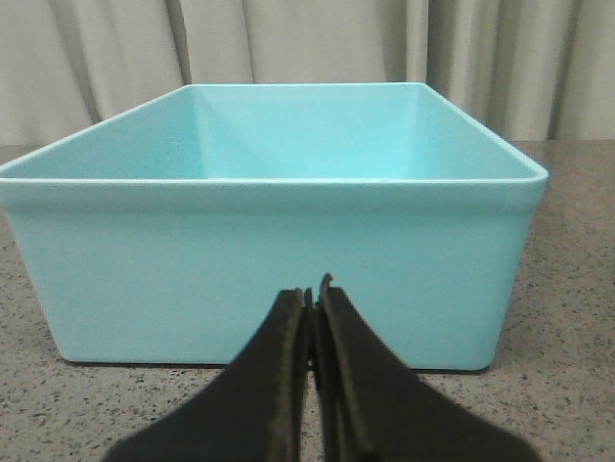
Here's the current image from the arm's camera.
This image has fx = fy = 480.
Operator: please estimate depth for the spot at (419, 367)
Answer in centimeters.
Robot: 24 centimeters
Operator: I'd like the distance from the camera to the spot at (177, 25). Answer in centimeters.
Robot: 62 centimeters
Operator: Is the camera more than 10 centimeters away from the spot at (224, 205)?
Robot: yes
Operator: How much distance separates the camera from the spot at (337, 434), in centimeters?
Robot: 8 centimeters
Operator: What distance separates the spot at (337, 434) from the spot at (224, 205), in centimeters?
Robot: 13 centimeters
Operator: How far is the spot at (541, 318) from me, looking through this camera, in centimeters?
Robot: 28 centimeters
